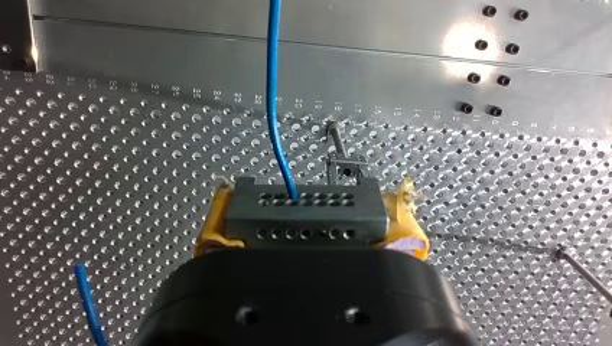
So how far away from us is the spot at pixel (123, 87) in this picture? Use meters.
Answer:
~0.426 meters.
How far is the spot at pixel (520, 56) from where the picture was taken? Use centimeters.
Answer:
~41.7 centimeters.
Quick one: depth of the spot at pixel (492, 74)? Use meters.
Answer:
~0.423 meters.
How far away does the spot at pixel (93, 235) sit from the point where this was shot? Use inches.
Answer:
~18.9 inches.
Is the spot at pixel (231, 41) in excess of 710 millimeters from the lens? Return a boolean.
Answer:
False
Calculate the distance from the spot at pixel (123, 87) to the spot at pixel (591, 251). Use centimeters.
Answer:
~54.2 centimeters.
